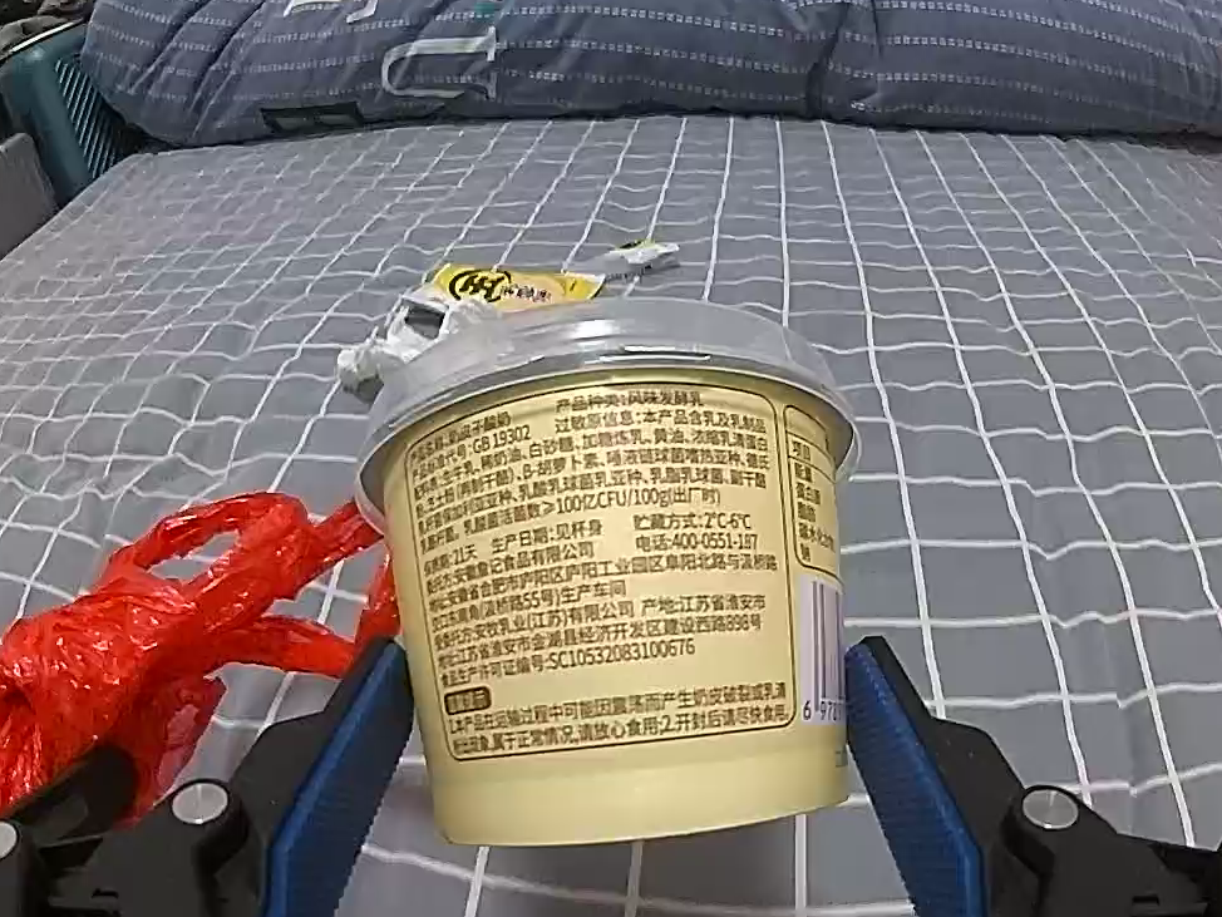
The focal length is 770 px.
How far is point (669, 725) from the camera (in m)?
0.09
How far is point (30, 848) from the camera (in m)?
0.06
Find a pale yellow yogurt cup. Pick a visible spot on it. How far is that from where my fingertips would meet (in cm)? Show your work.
Where the fingertips would meet: at (640, 672), depth ≈ 12.9 cm
Pale yellow yogurt cup: at (616, 571), depth ≈ 9.5 cm
Ahead = object depth − fingertip depth = 9.5 − 12.9 = -3.4 cm
Right of the fingertips ≈ -0.3 cm
Down from the fingertips ≈ -2.3 cm
Distance = √(ahead² + right² + down²) = √((-3.4)² + (-0.3)² + (-2.3)²) = 4.1 cm
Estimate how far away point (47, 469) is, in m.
0.38
